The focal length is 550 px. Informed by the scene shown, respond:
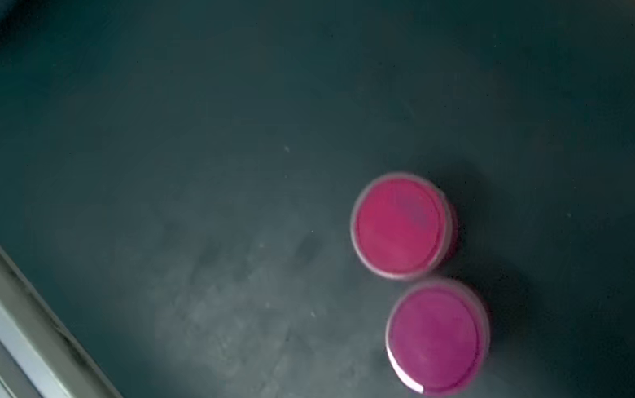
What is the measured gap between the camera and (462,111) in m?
0.22

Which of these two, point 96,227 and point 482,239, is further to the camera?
point 96,227

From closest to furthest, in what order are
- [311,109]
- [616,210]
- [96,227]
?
[616,210], [311,109], [96,227]

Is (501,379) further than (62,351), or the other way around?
(62,351)

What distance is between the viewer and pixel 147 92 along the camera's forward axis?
26.9 cm

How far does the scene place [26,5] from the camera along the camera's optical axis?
29.6 cm

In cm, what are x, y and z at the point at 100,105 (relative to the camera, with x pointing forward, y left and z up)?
(27.6, 9.7, 4.2)

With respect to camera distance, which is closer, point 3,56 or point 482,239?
point 482,239

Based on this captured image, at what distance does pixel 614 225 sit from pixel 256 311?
0.15 metres

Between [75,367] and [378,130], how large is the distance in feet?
0.51

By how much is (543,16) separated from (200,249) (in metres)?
0.17

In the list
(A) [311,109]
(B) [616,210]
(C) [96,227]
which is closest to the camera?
(B) [616,210]

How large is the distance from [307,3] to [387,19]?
0.04 m

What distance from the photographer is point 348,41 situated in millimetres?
240

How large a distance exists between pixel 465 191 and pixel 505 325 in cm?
5.0

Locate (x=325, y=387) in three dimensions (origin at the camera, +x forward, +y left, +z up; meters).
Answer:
(0.225, -0.006, -0.067)

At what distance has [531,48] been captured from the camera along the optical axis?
213 mm

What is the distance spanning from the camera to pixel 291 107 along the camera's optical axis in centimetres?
24.5

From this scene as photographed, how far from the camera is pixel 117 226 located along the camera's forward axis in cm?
26.5

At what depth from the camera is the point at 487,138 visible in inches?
8.47

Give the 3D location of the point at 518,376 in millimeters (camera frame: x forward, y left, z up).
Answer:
(202, -76, -61)

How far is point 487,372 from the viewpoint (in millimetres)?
206

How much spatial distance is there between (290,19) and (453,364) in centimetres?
15.5
